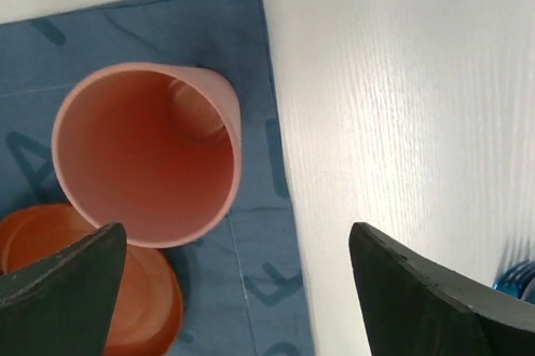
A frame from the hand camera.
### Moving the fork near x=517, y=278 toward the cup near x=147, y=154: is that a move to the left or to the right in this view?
left

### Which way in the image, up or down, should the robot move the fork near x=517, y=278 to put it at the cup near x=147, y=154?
up

